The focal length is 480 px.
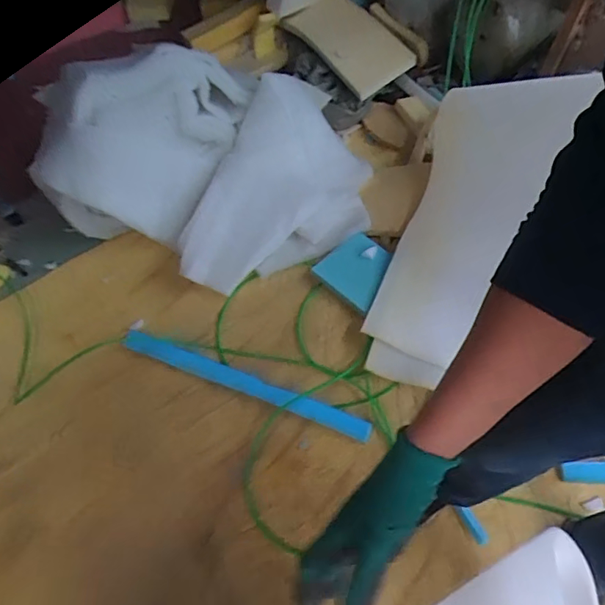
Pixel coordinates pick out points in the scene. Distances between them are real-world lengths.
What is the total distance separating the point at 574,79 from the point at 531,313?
1079 millimetres

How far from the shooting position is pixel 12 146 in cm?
163.2

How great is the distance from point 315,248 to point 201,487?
2.551 feet

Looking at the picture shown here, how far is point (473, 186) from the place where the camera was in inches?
49.58

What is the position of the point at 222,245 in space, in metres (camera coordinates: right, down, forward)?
(-0.273, -0.193, 1.622)

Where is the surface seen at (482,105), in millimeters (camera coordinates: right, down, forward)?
(457, -502, 1218)

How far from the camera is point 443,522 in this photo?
1125 mm

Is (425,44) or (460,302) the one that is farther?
(425,44)

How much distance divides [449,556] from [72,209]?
1.40 metres

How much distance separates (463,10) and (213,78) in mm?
742

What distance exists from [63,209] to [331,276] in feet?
2.75

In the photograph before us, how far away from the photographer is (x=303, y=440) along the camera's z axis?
1.24m

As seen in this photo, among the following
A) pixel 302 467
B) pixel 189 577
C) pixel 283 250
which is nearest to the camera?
pixel 189 577

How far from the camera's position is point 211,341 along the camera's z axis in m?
1.46

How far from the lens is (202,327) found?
56.65 inches

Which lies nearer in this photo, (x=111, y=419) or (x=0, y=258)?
(x=111, y=419)

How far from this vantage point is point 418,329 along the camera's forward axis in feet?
4.43

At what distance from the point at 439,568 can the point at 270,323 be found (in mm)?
786

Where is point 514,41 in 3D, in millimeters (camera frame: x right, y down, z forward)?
(650, -800, 1467)

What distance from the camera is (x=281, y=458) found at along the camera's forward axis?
1.22m

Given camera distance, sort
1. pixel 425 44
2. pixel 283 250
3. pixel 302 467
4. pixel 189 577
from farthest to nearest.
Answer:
1. pixel 425 44
2. pixel 283 250
3. pixel 302 467
4. pixel 189 577

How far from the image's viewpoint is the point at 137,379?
1.40 metres

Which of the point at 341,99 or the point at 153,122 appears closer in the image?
the point at 153,122
